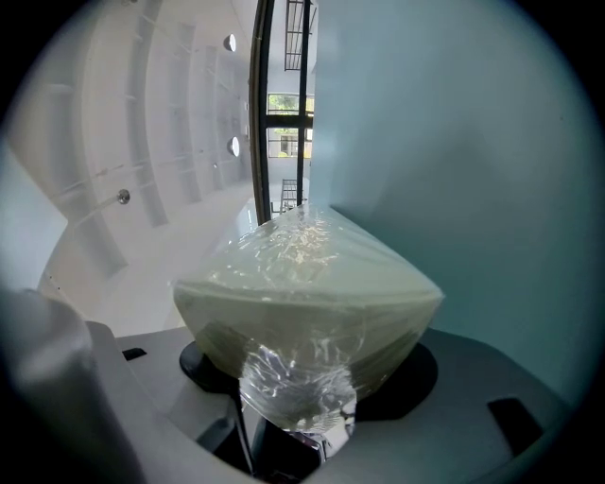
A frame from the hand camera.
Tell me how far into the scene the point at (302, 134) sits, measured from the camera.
about 48.8 centimeters

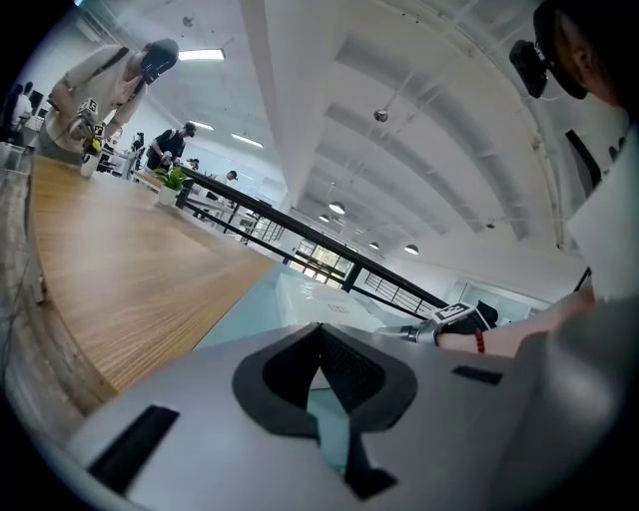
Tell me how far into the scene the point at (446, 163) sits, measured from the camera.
about 209.9 centimeters

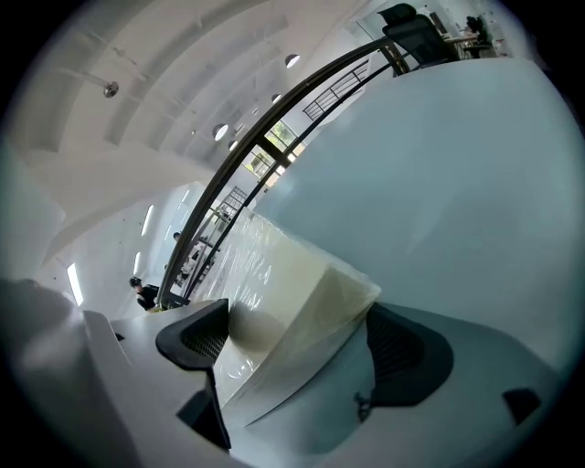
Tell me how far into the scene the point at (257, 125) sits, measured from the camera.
about 50.7 centimeters

